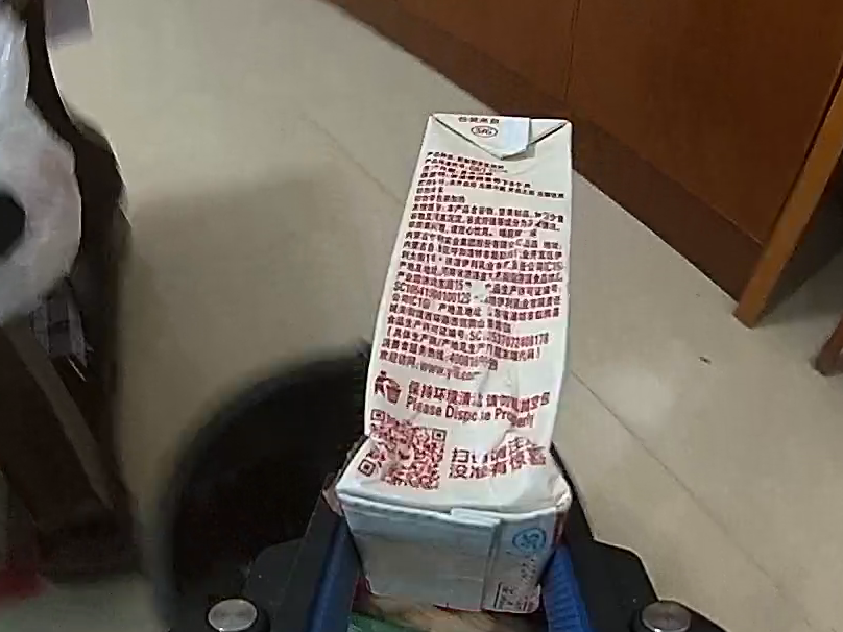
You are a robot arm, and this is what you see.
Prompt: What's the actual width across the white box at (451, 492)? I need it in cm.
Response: ~3.3 centimeters

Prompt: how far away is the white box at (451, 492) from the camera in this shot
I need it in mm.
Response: ~98 millimeters

